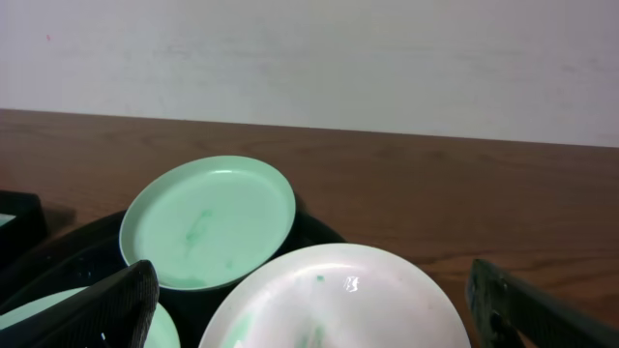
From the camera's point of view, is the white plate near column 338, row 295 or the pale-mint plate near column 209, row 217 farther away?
pale-mint plate

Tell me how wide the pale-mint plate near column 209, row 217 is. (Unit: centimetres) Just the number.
18.0

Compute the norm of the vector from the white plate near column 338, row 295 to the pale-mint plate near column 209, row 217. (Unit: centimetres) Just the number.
16.7

